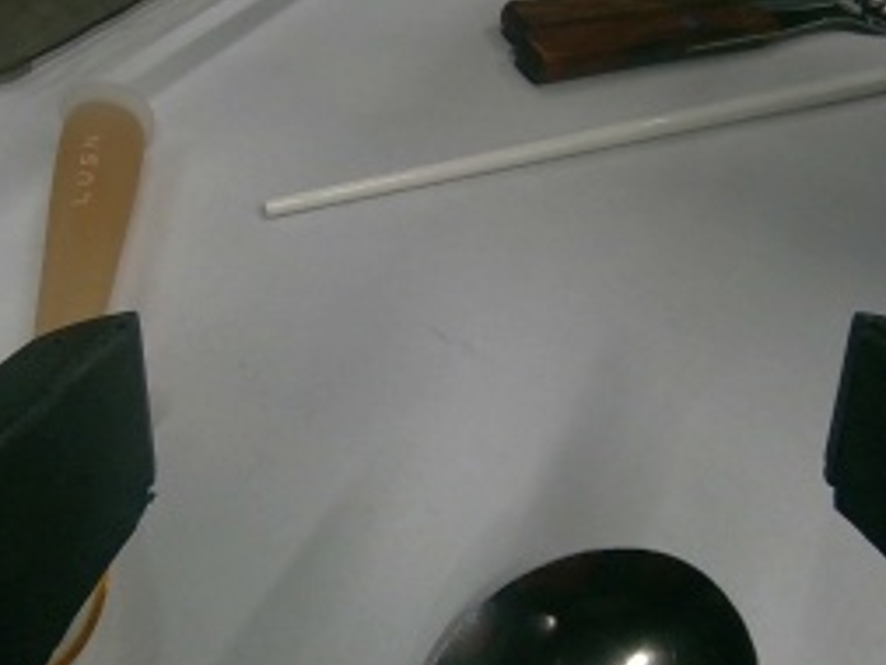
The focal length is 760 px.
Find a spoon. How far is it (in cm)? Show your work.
Location: (607, 635)
Endpoints: (450, 631), (747, 631)
Span in pixels = 747 − 450 = 297 px
True span ≈ 4.6 cm
Depth = focal length × true span ÷ span in pixels = 760 × 4.6 ÷ 297 = 11.8 cm
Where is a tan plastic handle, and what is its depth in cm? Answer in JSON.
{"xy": [106, 113], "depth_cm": 17.2}
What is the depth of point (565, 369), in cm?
16.5
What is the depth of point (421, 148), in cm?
20.3
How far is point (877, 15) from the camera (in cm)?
27.9
